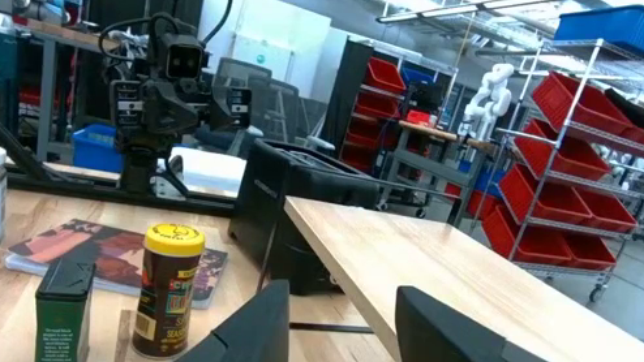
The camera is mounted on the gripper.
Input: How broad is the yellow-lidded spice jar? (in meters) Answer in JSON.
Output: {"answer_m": 0.040}
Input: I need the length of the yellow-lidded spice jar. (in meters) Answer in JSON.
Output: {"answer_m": 0.116}
